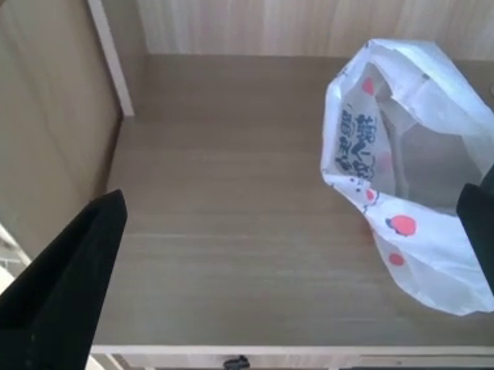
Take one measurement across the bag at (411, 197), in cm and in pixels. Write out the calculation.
True size ≈ 27.7 cm
Opposite edges: (403, 290), (425, 42)
Size in pixels = √((425 − 403)² + (290 − 42)²) = 249 px
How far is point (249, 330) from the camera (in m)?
0.46
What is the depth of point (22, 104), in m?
0.38
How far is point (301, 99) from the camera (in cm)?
65.5
